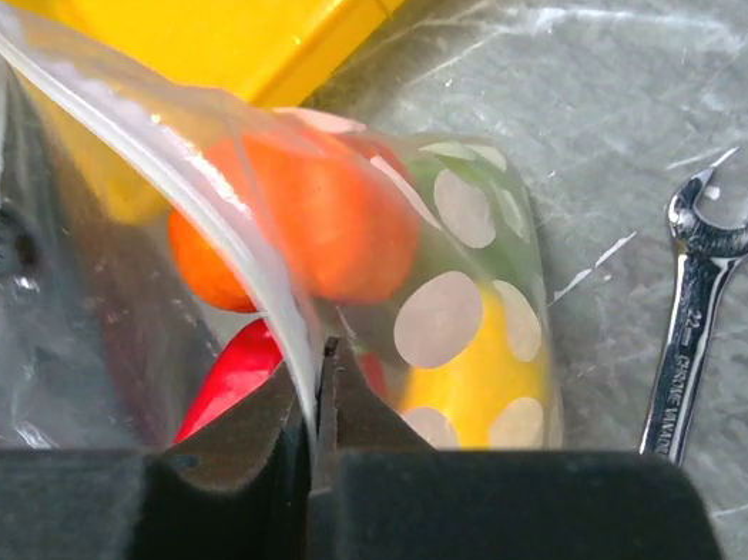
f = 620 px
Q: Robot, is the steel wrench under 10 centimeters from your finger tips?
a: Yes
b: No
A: b
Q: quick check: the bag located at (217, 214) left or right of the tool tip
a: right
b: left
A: b
